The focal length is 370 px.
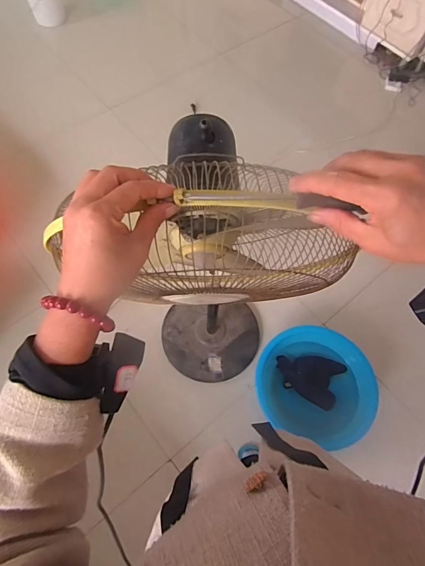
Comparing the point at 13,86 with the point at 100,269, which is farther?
the point at 13,86

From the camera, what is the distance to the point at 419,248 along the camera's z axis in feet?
0.876

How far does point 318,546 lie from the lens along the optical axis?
21.7cm

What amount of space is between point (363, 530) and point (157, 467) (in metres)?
1.228

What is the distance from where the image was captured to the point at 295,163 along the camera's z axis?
2087 millimetres

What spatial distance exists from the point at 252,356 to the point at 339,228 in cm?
126.3

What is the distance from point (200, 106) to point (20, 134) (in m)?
1.006

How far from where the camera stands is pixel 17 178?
1.820 metres

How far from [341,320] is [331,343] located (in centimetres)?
18.0

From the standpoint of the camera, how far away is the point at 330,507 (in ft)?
0.846

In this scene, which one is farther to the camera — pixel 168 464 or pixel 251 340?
pixel 251 340

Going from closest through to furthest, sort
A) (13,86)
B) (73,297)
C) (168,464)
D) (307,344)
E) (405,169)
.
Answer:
(405,169), (73,297), (168,464), (307,344), (13,86)

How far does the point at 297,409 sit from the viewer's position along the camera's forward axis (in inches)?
55.71

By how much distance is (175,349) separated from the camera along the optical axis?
1492mm

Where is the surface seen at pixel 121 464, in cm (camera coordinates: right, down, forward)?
(-32.5, 65.0, 131.9)

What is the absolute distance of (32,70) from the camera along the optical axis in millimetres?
2285

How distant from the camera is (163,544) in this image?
260 mm

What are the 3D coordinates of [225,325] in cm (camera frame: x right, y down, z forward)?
(5.2, 17.4, 151.1)

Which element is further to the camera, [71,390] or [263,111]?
[263,111]

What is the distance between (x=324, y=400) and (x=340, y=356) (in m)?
0.184

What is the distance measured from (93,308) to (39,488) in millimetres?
141

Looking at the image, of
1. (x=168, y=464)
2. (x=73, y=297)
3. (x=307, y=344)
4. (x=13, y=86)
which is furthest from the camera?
(x=13, y=86)

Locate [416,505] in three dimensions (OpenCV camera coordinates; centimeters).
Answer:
(14.7, 16.0, 26.5)
